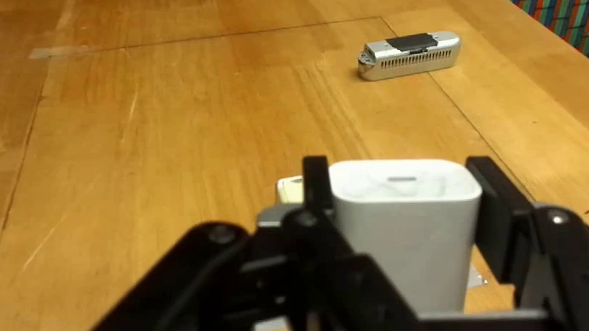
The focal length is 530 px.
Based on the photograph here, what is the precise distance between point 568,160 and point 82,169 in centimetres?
31.8

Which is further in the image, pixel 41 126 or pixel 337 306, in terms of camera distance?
pixel 41 126

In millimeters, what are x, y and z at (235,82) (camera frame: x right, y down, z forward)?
(-48, -68, 434)

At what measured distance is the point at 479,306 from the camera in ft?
0.847

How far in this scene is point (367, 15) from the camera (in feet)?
1.744

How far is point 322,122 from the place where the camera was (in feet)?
1.264

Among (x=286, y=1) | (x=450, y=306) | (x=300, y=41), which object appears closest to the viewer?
(x=450, y=306)

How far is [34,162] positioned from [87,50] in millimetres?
162

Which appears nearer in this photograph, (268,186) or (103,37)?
(268,186)

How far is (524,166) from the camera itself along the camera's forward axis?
0.341 metres

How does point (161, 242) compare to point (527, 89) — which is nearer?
point (161, 242)

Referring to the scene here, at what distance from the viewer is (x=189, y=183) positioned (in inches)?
13.22

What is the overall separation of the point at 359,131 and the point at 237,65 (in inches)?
5.45

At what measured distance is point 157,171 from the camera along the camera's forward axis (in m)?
0.347

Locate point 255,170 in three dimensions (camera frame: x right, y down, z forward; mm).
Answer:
(-25, 3, 345)

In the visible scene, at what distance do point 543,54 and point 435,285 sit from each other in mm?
374

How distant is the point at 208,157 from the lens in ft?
1.170

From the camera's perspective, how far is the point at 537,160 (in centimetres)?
34.5

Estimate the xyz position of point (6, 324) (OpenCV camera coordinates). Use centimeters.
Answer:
(-13.7, 7.6, 25.9)

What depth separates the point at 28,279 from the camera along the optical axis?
0.280m

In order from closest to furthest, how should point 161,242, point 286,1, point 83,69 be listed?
point 161,242 < point 83,69 < point 286,1

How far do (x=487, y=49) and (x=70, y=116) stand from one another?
1.151ft

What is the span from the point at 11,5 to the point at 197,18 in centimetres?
20.1
